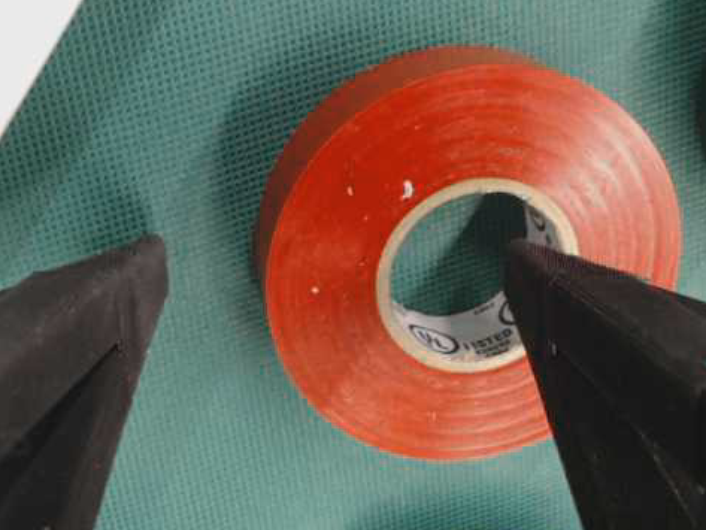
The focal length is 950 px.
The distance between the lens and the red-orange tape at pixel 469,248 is 7.2 in.
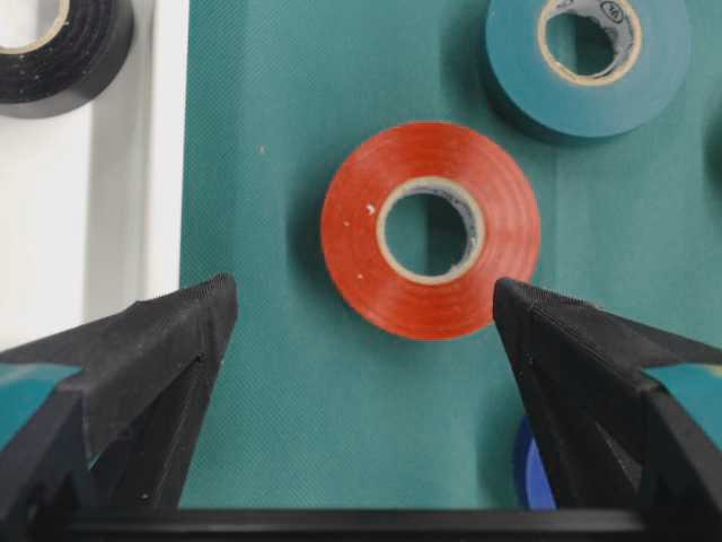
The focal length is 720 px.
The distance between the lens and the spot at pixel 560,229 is 10.3 in.
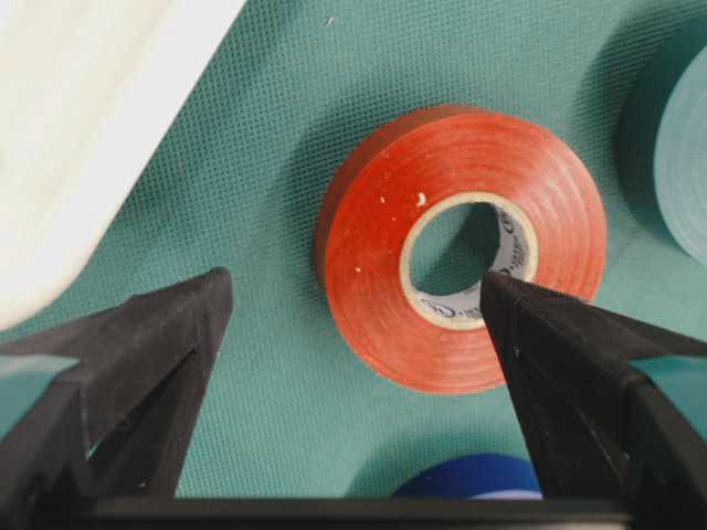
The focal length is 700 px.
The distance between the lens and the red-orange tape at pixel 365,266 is 6.8 in.
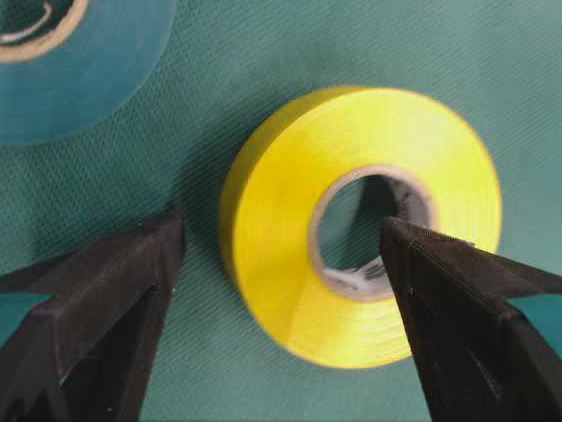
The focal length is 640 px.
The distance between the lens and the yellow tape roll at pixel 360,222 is 7.1 in.
